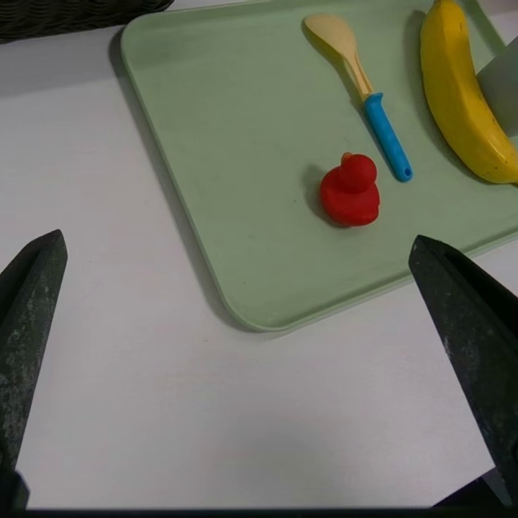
Say the depth of the red duck. Round it. Reply in plain English.

Roughly 13in from the viewpoint.

